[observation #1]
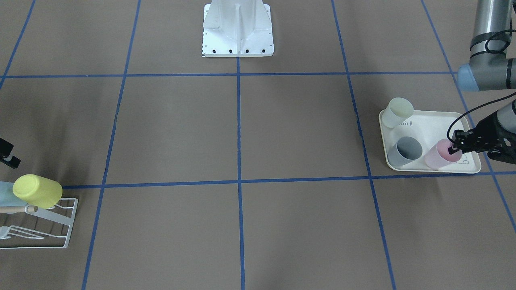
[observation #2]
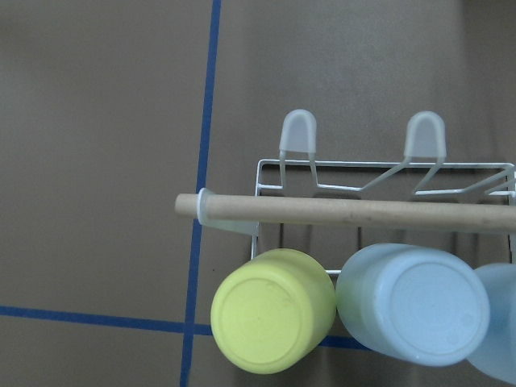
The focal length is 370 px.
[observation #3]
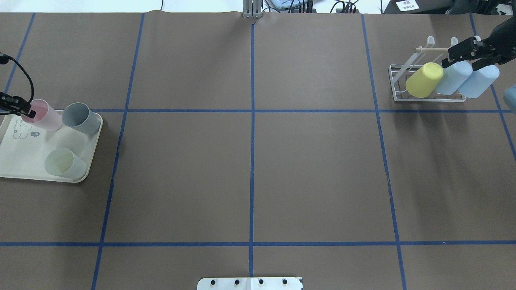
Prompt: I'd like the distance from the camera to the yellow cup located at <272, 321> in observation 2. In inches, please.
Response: roughly 7.7 in

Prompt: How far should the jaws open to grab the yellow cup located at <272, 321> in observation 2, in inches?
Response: roughly 2.2 in

